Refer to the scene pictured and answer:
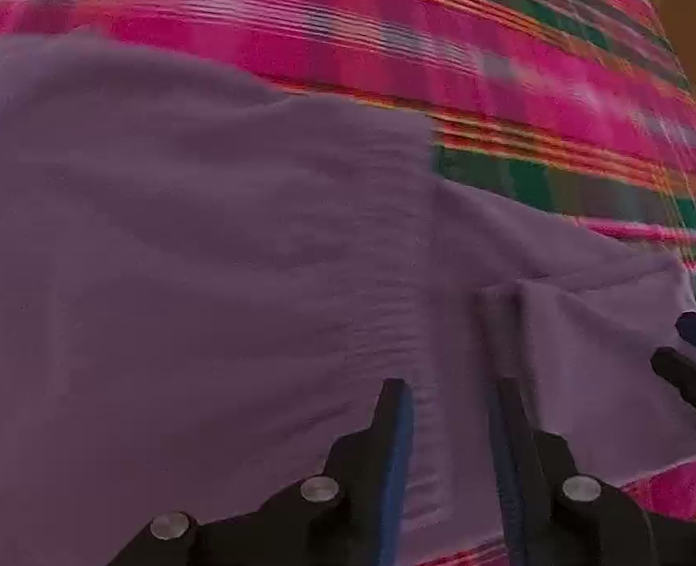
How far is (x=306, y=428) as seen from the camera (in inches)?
6.13

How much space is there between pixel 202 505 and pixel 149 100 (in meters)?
0.14

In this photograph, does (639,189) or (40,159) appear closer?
(40,159)

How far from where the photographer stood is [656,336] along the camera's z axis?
9.85 inches

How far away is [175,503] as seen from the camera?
0.457 ft

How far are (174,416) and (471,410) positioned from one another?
125mm

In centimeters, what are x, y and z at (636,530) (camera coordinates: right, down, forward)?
(4.3, 4.0, 6.1)

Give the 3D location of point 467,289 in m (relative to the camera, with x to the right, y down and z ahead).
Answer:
(0.054, 0.003, 0.222)

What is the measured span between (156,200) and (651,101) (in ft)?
1.53

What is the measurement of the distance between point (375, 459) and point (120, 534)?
0.10 meters

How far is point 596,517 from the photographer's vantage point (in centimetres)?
6.7

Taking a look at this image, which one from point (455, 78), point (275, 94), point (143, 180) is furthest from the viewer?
point (455, 78)

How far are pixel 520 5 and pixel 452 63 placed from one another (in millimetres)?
143

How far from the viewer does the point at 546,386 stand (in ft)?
0.68

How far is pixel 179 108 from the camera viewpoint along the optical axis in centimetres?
17.4

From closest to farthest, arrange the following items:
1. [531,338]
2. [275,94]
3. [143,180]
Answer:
[143,180] < [275,94] < [531,338]

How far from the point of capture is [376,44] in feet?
0.91

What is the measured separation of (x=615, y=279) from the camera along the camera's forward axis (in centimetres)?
25.7

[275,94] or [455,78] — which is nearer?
[275,94]

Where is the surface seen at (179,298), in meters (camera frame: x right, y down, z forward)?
(-0.056, 0.005, 0.157)

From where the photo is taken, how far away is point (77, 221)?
151mm

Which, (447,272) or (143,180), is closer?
(143,180)

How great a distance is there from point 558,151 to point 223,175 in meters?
0.24
